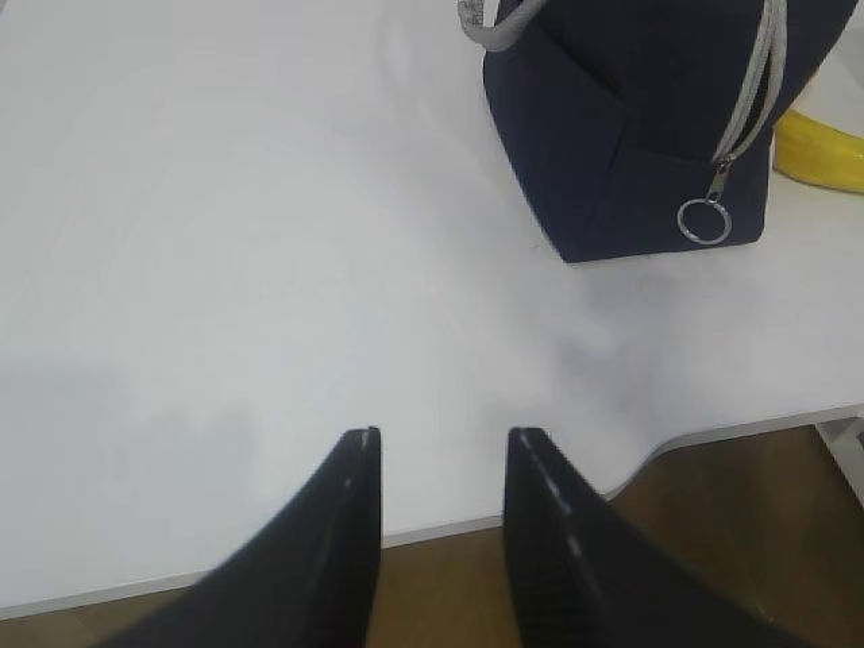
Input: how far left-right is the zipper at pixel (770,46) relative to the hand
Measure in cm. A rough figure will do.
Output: I'd say 16 cm to the right.
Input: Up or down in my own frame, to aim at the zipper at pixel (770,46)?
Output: Up, as the camera sees it.
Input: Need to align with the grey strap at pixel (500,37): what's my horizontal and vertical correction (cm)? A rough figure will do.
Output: Move 4 cm to the right and 8 cm up to align with the grey strap at pixel (500,37).
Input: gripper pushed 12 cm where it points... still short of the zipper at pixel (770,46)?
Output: Yes
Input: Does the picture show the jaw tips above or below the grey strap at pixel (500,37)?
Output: In the picture, the jaw tips are below the grey strap at pixel (500,37).
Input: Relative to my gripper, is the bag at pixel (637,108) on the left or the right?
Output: Right, judging by the image.
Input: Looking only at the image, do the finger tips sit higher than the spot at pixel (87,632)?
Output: Yes.
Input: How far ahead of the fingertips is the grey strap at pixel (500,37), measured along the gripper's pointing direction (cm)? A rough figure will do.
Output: Approx. 32 cm.
